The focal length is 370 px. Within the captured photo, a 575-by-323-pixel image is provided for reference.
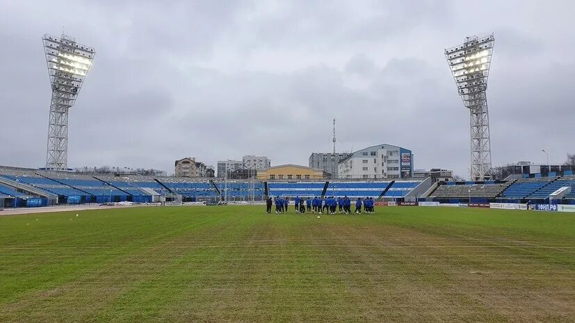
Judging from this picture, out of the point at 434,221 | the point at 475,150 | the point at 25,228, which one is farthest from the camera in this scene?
the point at 475,150

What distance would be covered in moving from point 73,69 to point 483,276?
78.5 m

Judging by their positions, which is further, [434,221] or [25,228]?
[434,221]

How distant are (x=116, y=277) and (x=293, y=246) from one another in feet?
20.2

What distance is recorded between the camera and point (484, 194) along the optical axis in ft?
229

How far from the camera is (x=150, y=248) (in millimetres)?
12461

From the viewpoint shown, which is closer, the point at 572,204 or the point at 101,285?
the point at 101,285

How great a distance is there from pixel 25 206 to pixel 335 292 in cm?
6604

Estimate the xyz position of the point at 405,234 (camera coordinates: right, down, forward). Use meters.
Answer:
(5.35, 3.32, 16.83)

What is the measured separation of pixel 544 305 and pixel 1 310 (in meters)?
8.98

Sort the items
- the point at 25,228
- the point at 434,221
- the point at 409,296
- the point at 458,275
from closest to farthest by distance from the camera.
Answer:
the point at 409,296, the point at 458,275, the point at 25,228, the point at 434,221

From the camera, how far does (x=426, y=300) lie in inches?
255

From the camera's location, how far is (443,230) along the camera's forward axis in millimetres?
18875

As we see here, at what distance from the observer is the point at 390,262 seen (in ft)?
32.8

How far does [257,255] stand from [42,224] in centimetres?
1973

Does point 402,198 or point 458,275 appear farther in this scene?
point 402,198

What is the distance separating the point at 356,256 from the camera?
10.8 m

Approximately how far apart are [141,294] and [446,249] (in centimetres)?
972

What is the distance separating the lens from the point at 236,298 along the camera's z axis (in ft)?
21.7

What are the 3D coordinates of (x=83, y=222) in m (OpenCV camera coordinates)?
(-13.60, 4.07, 24.61)

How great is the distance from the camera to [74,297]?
666 centimetres

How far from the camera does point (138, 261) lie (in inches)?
395

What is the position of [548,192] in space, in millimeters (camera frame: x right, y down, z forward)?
(40737, 4780, 57781)
